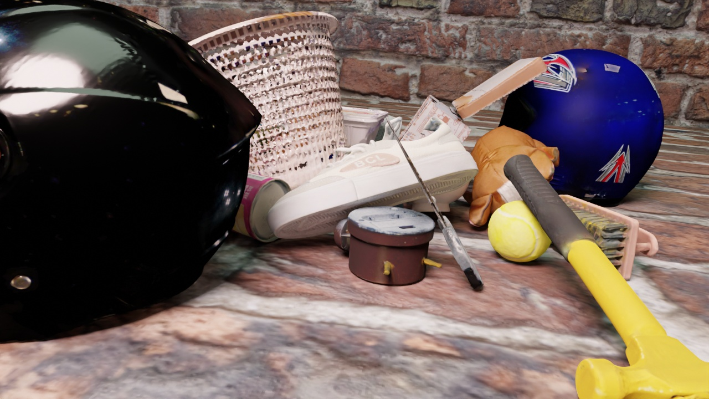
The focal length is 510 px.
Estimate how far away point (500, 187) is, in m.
0.622
